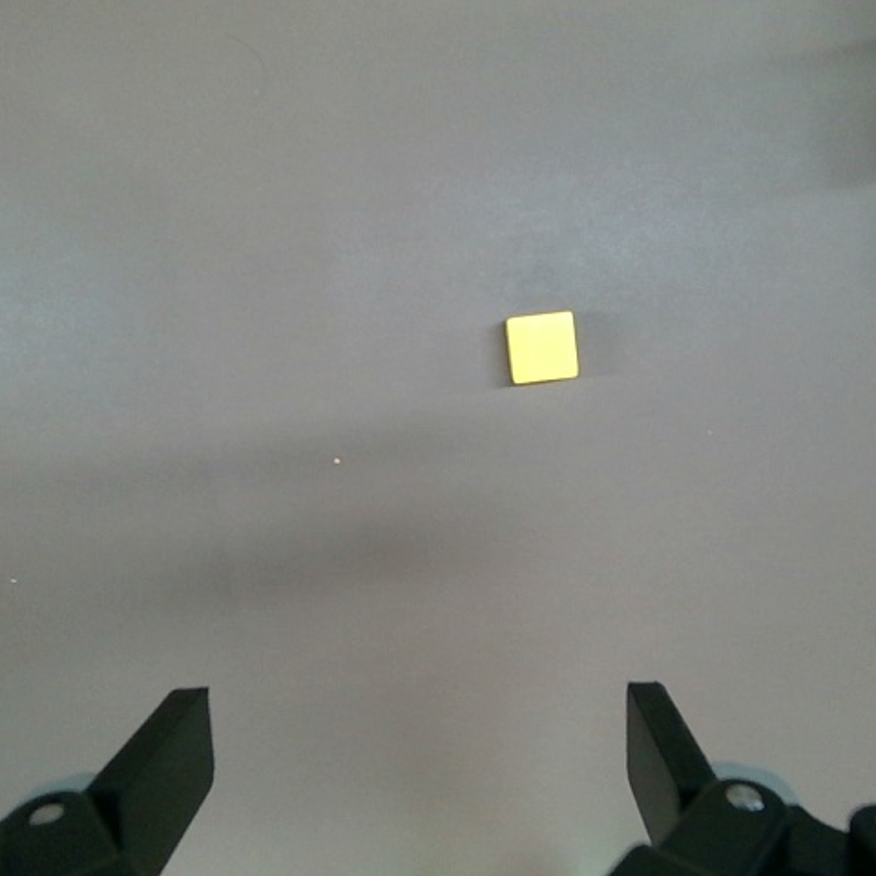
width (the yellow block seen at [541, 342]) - 1.9 inches
